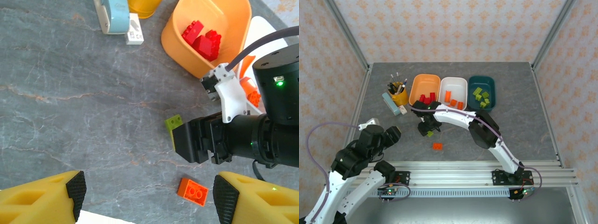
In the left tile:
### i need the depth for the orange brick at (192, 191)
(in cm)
~32.0 centimeters

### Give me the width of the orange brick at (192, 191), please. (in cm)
~3.3 centimeters

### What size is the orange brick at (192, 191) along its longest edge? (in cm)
~5.4 centimeters

